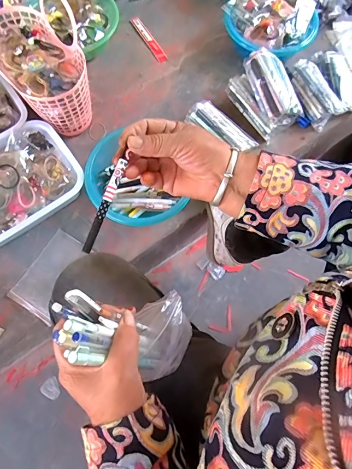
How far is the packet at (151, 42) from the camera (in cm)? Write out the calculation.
Edge pixels: (133, 17), (164, 61)
Real span: about 14.5 cm
Span in the image = sqrt((164 - 133)^2 + (61 - 17)^2) = 54 px
Focal length: about 330 px
Distance = focal length * real span / span in the image = 330 * 14.5 / 54 = 88.6 cm
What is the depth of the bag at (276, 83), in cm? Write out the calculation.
Edge pixels: (256, 50), (288, 124)
Real span: about 18.4 cm
Span in the image = sqrt((288 - 256)^2 + (124 - 50)^2) = 81 px
Distance = focal length * real span / span in the image = 330 * 18.4 / 81 = 75.0 cm
